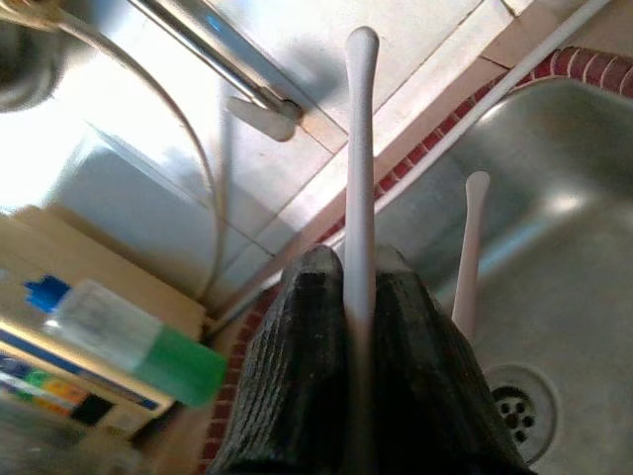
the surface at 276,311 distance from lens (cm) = 6.8
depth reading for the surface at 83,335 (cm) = 36.4
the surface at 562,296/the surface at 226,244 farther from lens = surface at 226,244
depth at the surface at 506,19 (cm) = 37.8
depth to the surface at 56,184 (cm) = 50.3
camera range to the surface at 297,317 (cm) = 6.2
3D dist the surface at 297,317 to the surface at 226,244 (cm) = 48.3
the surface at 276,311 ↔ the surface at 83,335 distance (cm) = 37.0
